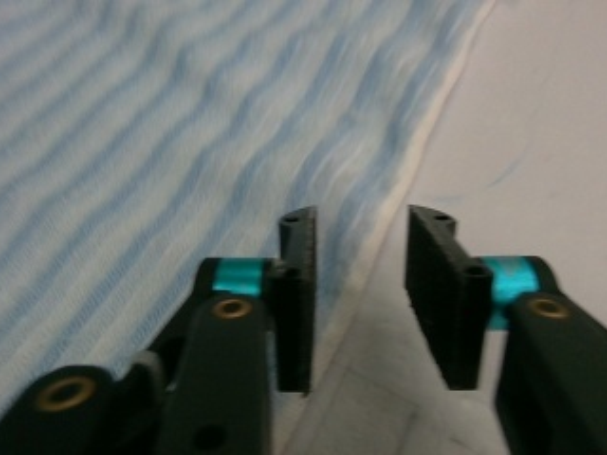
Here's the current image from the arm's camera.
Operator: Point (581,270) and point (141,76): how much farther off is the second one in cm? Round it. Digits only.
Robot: 6
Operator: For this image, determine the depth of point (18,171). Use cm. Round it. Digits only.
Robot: 15
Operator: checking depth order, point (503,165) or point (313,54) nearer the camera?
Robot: point (503,165)
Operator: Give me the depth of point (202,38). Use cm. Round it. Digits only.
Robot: 19
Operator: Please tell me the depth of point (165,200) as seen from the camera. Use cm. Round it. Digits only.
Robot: 14
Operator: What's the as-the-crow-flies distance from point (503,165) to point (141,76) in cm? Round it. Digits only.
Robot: 15
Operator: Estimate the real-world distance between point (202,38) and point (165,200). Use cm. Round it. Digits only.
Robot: 9
